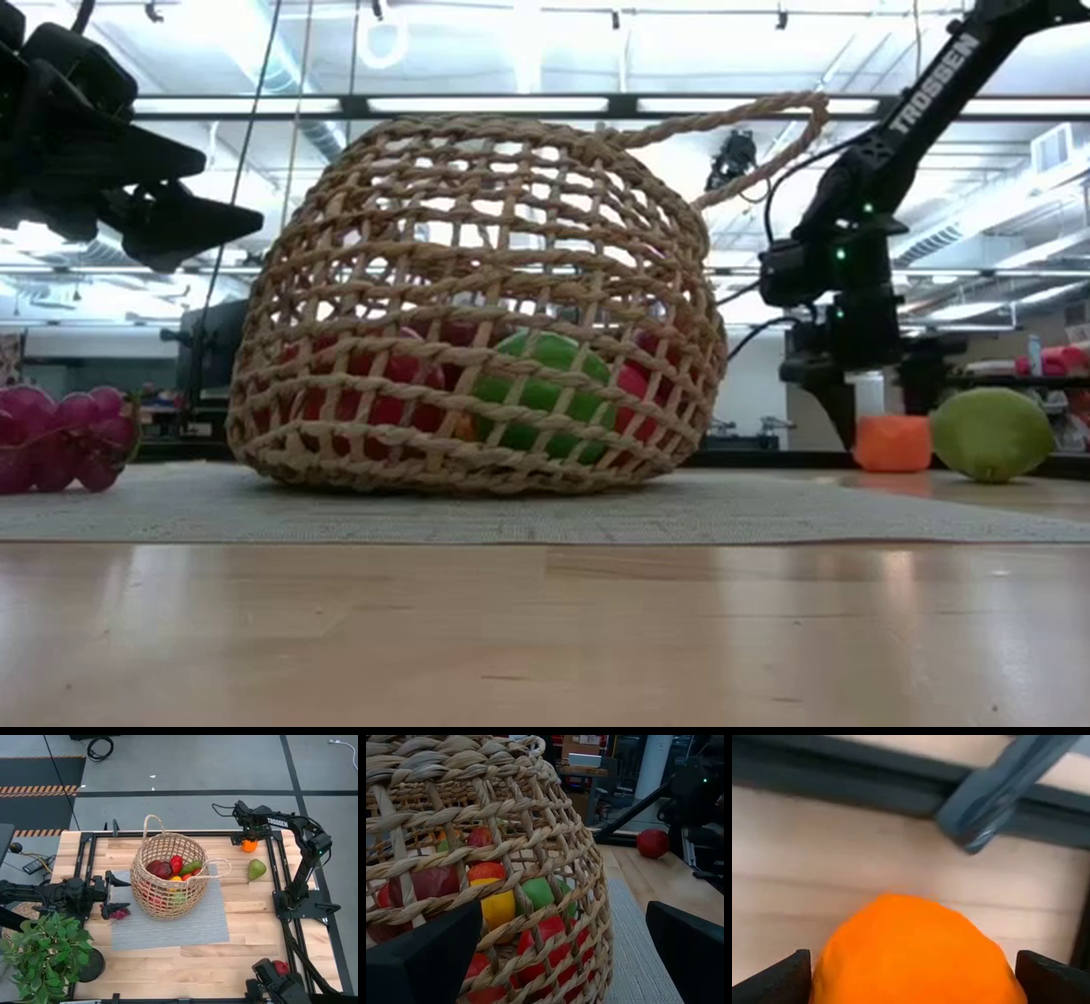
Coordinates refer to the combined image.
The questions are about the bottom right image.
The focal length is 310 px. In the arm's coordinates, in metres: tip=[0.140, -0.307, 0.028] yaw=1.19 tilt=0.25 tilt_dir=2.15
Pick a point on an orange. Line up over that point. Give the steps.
Orange: at (915, 988)
Going straight down, the gripper lands at: (919, 961)
Error right in the picture ≈ -0.007 m
Error up in the picture ≈ -0.001 m
Picture right, in the arm's axes = (cos(yaw), sin(yaw)) = (cos(1.19), sin(1.19)) = (0.372, 0.928)
Picture up, in the arm's axes = (-sin(yaw), cos(yaw)) = (-0.928, 0.372)
Move = error right × picture right + error up × picture up = -0.007 × (0.372, 0.928) + (-0.001) × (-0.928, 0.372) = (-0.002, -0.007) m
New position = tip + move = (0.140, -0.307) + (-0.002, -0.007) = (0.138, -0.314) m
Distance to move = √((-0.002)² + (-0.007)²) = 0.007 m
Lined up before moving (within 0.02 m)? 0.007 < 0.02, so yes
